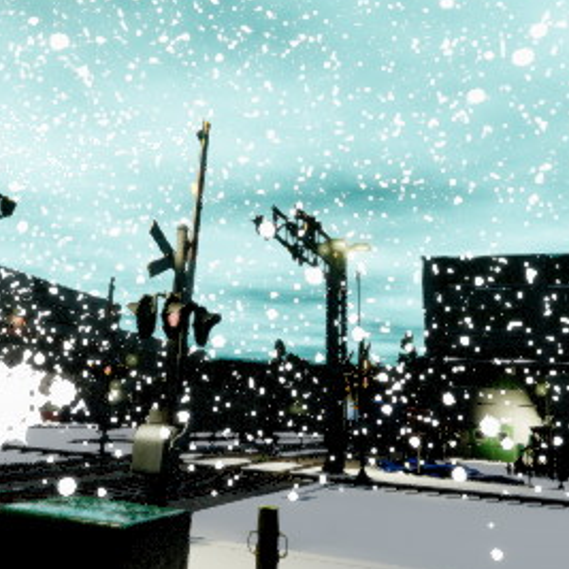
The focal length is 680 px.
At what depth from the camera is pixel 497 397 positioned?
176 feet

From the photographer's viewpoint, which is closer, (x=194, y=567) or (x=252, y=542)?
(x=194, y=567)

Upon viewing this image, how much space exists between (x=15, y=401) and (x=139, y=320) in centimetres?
986

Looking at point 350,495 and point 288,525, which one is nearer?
point 288,525

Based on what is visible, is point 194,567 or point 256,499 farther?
point 256,499

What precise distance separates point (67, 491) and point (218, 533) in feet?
28.6

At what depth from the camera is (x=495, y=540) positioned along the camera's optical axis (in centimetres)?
1628

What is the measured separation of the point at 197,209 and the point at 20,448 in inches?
879

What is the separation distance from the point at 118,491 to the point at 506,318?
41.7m

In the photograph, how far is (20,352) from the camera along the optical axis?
72.1 m

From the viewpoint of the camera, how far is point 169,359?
38.8 feet

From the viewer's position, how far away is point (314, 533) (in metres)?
15.1

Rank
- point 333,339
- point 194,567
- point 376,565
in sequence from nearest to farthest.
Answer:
point 194,567 → point 376,565 → point 333,339

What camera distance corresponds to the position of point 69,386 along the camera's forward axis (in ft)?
10.1

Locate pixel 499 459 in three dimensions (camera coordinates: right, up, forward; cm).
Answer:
(1497, -1194, 5296)

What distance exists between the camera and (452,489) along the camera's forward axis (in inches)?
998

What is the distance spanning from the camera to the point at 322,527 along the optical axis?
1604 centimetres

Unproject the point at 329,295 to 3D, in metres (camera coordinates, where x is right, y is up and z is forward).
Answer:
(1.75, -0.24, 30.04)

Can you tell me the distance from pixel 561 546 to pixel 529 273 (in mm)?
7617

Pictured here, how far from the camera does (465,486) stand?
26600 mm

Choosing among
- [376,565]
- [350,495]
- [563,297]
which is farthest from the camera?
[563,297]

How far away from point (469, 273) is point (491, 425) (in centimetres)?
5051

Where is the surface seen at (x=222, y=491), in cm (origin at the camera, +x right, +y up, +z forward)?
(-193, -577, 2060)
